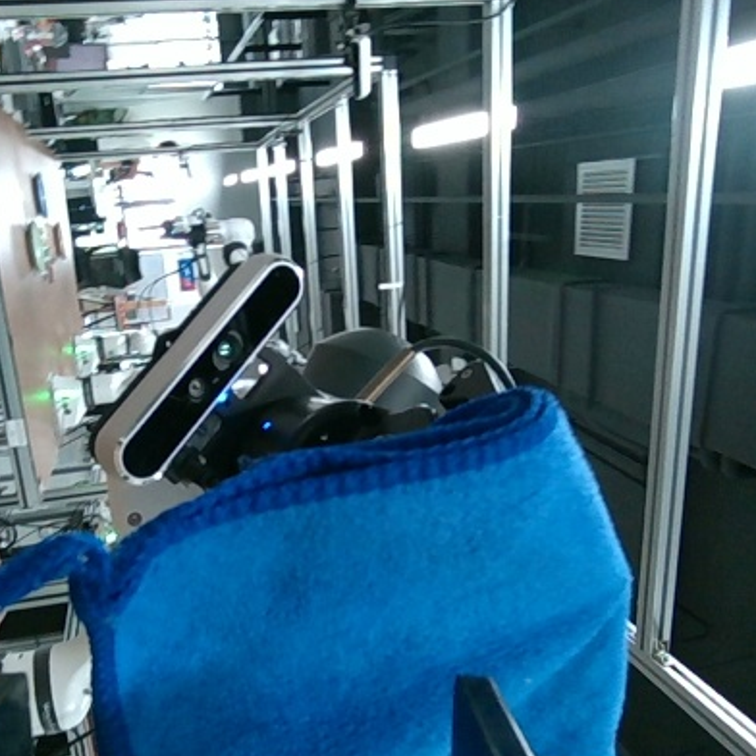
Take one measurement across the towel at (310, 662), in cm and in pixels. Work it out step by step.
Real size ≈ 14.3 cm
Endpoints: (97, 741), (620, 549)
Apparent size = √((620 - 97)² + (741 - 549)²) = 557 px
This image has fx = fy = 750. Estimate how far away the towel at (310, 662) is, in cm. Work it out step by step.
Depth = focal length · real size / apparent size = 750 · 14.3 / 557 = 19.3 cm
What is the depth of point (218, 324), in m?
0.276
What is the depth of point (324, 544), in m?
0.179
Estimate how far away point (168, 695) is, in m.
0.168
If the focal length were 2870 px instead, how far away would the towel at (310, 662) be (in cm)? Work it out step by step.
Depth = focal length · real size / apparent size = 2870 · 14.3 / 557 = 73.7 cm
